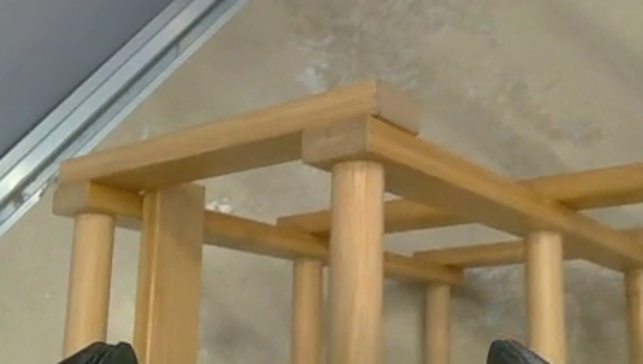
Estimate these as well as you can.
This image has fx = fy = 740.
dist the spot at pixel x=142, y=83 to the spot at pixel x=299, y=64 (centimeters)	9.2
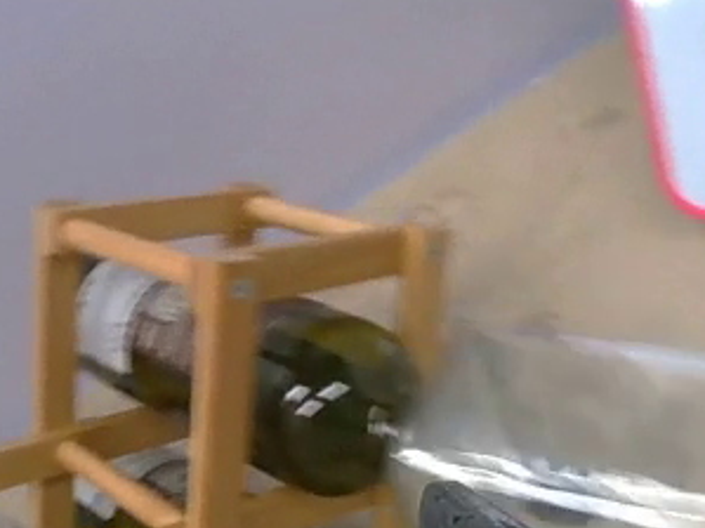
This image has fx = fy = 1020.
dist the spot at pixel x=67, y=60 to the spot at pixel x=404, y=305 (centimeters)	29.2
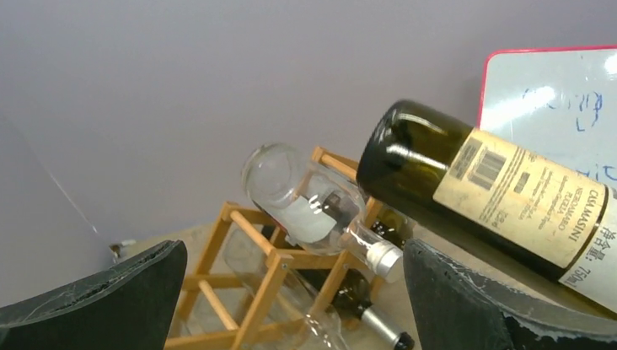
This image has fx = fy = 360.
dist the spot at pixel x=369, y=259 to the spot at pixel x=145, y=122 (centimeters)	49.8
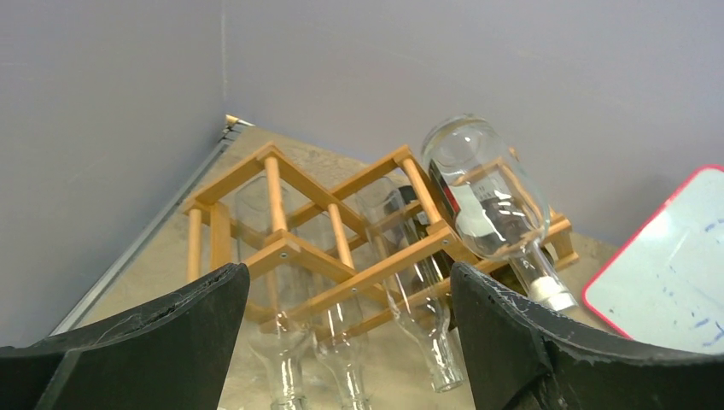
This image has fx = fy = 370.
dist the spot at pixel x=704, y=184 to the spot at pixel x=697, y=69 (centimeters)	17.6
